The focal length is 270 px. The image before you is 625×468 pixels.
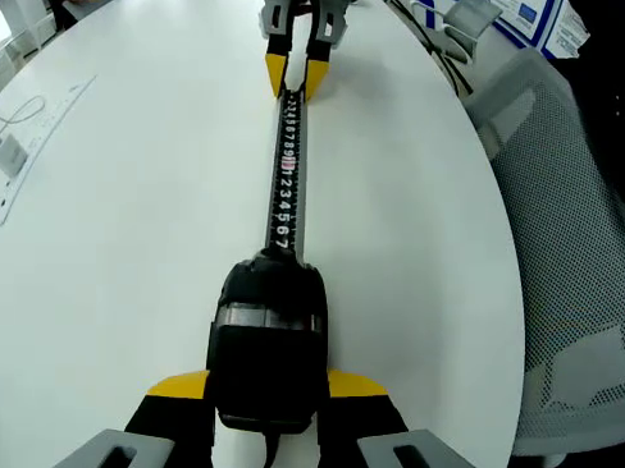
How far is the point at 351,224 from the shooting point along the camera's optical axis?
215 millimetres

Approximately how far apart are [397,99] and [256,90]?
0.174m

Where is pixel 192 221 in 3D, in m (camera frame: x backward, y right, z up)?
(-0.199, -0.094, 0.010)

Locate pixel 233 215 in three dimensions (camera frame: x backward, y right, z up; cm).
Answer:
(-20.6, -6.1, 1.5)

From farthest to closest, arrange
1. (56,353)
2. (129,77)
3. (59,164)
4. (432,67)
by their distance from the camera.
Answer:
(432,67), (129,77), (59,164), (56,353)

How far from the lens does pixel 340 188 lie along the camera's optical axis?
22.9 cm

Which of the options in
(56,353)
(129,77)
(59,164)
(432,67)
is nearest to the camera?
(56,353)

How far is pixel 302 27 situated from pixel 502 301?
50.7 centimetres

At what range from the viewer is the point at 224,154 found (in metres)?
0.232

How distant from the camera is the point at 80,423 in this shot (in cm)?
11.2

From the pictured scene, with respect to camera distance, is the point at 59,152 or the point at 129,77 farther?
the point at 129,77

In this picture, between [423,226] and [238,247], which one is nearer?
[238,247]

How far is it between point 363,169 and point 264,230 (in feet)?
0.353

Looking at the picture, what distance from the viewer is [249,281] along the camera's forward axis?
9.1 centimetres

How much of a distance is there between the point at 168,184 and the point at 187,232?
0.054 m

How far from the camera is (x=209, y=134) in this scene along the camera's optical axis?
9.52 inches

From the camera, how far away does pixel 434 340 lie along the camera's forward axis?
0.183 metres

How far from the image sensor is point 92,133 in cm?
23.6

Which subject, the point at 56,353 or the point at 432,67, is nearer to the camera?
the point at 56,353

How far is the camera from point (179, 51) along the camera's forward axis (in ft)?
1.075

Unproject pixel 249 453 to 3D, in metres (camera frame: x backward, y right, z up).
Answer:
(-0.131, -0.036, -0.143)

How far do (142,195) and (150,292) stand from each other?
9.2cm

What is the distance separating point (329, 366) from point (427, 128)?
274mm
